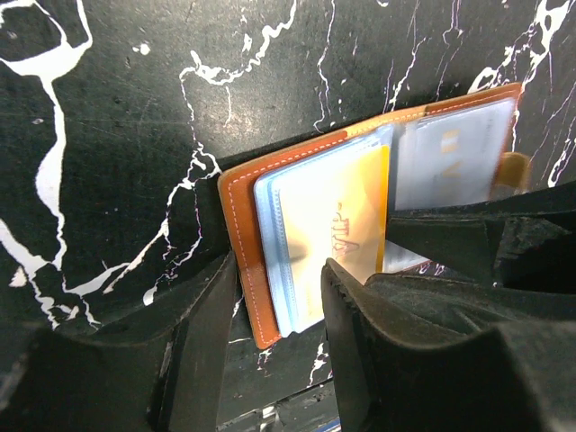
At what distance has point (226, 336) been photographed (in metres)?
0.13

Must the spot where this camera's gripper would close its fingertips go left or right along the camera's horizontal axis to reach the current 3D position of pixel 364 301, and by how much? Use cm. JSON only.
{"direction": "right", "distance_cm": 2.4}

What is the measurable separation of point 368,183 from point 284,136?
4.4cm

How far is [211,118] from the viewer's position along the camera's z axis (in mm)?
118

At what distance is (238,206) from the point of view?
5.26 inches

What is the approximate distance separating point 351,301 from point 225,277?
5.0 cm

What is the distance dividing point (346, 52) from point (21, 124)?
0.11m

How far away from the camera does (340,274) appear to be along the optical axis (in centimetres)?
11.9

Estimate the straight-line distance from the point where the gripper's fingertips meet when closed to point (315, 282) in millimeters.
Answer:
28

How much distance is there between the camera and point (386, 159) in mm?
155

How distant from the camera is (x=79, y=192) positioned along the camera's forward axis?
0.11 metres

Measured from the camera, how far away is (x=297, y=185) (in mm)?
136

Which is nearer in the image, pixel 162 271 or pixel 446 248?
pixel 162 271

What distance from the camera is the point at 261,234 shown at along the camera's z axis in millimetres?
142

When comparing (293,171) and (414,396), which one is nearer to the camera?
(414,396)

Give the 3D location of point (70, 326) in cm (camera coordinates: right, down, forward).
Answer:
(-7.9, 4.0, 13.1)

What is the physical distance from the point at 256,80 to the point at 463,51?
10.5 cm

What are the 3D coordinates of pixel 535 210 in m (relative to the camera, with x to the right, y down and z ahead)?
(0.106, -0.003, 0.146)

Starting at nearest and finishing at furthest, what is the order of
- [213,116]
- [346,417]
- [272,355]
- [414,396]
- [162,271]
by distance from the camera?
[414,396] < [346,417] < [213,116] < [162,271] < [272,355]

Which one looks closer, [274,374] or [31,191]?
[31,191]

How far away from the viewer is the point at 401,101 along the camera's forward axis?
15.7 centimetres

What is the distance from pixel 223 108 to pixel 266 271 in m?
0.07

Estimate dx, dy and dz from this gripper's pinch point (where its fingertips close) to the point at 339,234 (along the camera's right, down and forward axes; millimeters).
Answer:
(28, -12, 11)

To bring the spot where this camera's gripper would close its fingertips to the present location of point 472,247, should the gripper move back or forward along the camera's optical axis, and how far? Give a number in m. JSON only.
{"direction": "forward", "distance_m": 0.021}

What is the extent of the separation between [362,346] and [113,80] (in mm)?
96

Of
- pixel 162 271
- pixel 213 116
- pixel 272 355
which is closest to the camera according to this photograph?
pixel 213 116

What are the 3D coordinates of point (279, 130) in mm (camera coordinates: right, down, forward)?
(-1, -33, 134)
